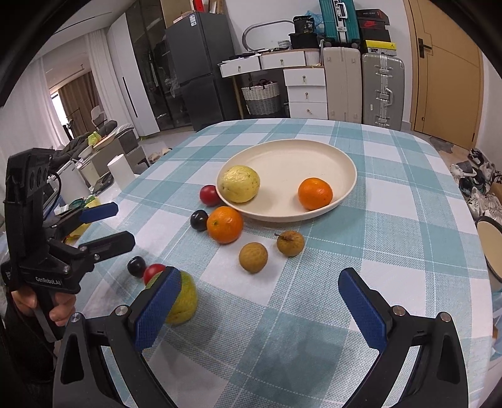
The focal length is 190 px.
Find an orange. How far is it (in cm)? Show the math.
Location: (314, 191)
Edge pixels: (298, 198), (330, 187)
Span in the image = √((330 − 298)² + (198 − 187)²) = 34 px
Real span ≈ 3.9 cm
Depth = focal length × real span / span in the image = 190 × 3.9 / 34 = 21.8 cm
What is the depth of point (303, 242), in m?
0.178
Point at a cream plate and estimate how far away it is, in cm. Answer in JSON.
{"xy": [283, 163], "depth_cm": 30.9}
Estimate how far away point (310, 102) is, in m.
1.379
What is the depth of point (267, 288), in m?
0.169
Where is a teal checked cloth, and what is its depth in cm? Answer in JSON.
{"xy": [274, 337], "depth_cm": 13.5}
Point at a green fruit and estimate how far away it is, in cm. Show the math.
Location: (239, 183)
Edge pixels: (225, 198), (254, 170)
Span in the image = √((254 − 225)² + (198 − 170)²) = 40 px
Real span ≈ 5.0 cm
Depth = focal length × real span / span in the image = 190 × 5.0 / 40 = 23.8 cm
